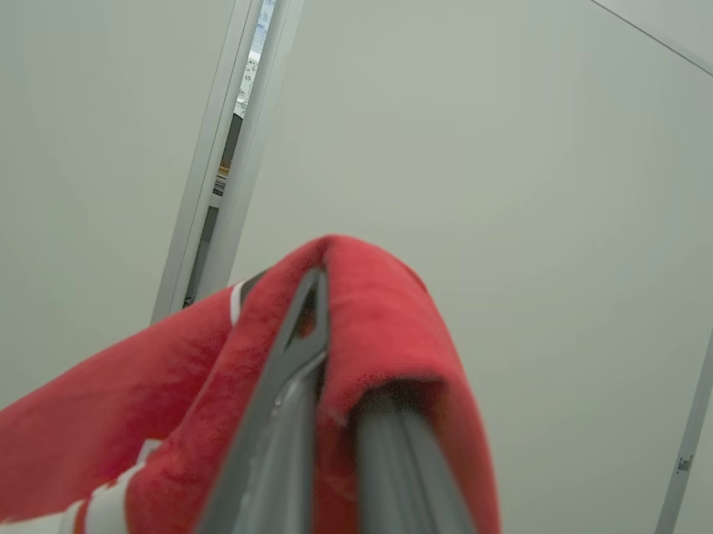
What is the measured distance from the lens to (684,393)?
39.31 inches

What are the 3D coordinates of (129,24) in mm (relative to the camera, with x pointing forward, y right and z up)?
(479, -255, 273)

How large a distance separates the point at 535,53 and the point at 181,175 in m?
0.572

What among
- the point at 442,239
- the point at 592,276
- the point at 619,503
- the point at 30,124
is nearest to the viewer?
the point at 30,124

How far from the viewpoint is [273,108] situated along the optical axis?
1.822 ft

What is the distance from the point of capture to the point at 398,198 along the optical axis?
0.642 meters

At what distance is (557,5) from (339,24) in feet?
1.263

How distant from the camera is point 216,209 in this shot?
551 mm

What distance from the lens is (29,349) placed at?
480 mm

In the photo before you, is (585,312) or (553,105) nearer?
(553,105)

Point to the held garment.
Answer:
[398, 317]

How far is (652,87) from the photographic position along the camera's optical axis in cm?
82.0

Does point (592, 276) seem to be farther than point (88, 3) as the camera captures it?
Yes

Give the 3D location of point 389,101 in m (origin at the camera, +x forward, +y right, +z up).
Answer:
(0.615, 0.044, 0.229)

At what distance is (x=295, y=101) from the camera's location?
0.564 meters

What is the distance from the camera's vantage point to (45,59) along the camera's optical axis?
449 mm

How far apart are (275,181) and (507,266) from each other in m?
0.405

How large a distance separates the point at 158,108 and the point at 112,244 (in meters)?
0.167
